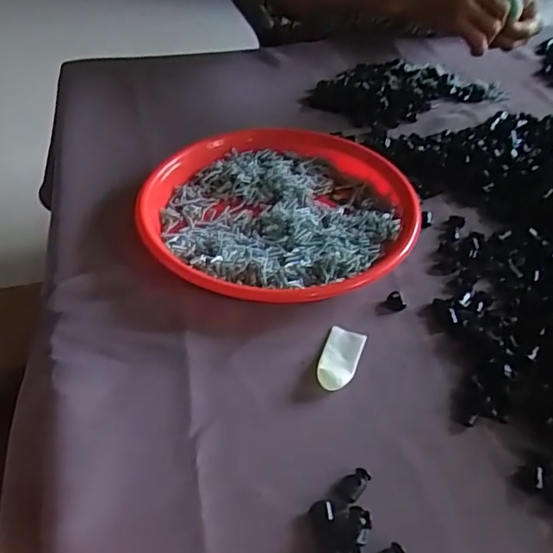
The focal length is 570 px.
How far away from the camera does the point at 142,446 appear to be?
352 millimetres

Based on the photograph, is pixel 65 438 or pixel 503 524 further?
pixel 65 438

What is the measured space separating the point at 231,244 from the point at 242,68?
0.358 meters

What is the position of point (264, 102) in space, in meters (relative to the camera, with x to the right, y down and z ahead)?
(-0.014, -0.216, 0.709)

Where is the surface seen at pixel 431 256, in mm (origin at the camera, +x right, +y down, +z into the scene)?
(131, -17, 479)

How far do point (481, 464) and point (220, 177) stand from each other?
334 mm

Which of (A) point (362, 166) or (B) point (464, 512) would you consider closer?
(B) point (464, 512)

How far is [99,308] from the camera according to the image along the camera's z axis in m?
0.430

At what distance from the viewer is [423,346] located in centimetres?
41.1

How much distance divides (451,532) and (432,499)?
2.0 centimetres

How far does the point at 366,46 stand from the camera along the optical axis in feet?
2.514

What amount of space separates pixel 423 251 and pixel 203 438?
0.244 meters

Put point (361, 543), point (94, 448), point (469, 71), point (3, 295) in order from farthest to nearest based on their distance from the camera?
point (3, 295), point (469, 71), point (94, 448), point (361, 543)

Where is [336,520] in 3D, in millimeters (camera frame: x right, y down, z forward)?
(33, 135, 316)

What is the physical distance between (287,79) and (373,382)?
18.15 inches

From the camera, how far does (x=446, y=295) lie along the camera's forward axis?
0.442 metres

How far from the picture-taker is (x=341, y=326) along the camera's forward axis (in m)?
0.423

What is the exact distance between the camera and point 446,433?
1.188 ft

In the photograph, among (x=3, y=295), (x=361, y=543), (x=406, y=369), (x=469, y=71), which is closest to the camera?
(x=361, y=543)

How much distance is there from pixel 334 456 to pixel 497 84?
0.542 m

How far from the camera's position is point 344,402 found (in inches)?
14.86

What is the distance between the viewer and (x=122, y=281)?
44.6 centimetres

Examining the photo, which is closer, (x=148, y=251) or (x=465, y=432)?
(x=465, y=432)
